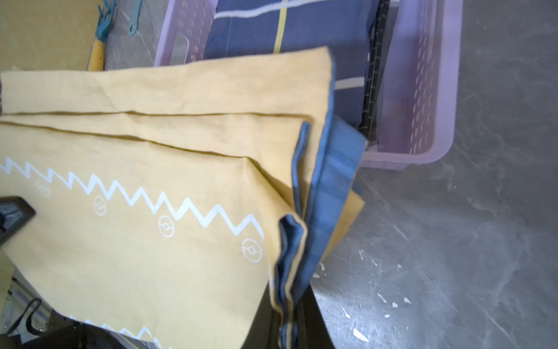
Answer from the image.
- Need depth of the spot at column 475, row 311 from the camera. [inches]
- 7.3 inches.
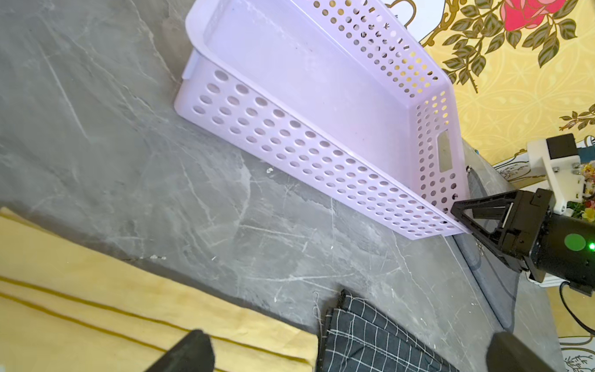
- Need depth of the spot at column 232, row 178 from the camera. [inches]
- 10.4 inches.
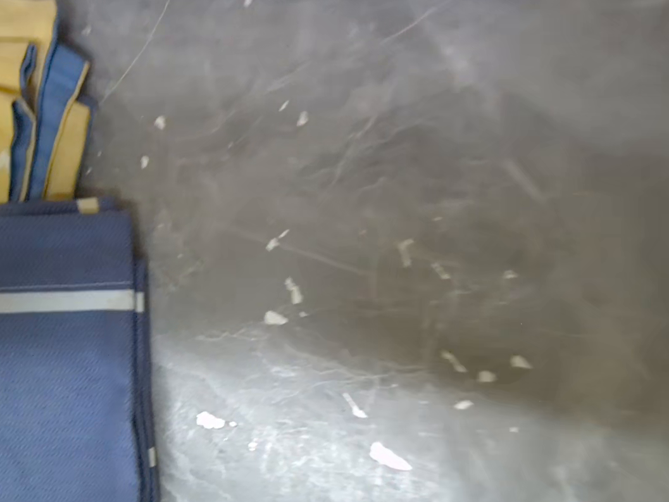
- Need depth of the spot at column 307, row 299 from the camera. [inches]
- 7.1 inches.
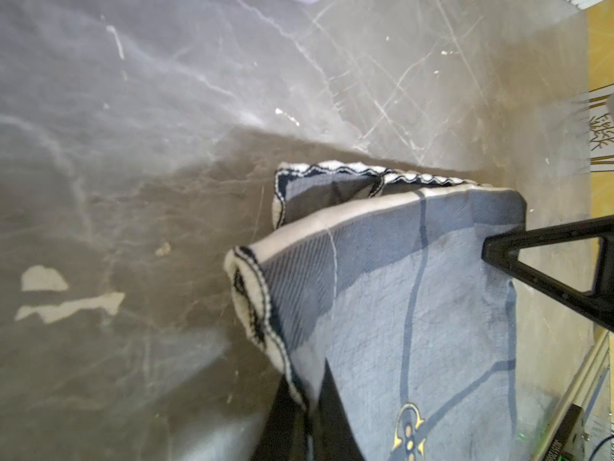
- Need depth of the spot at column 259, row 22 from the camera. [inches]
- 4.1 inches.
